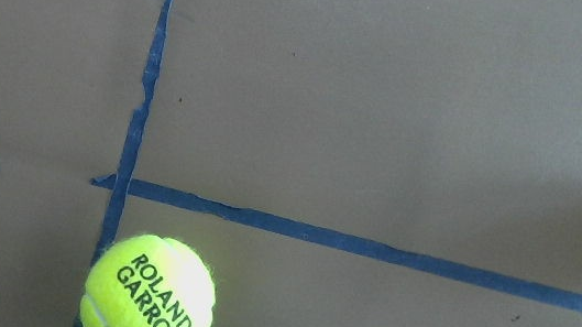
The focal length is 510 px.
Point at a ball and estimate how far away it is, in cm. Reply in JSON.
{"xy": [147, 302], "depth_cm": 24.6}
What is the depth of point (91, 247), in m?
0.306
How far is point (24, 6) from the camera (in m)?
0.317
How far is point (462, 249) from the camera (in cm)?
30.1
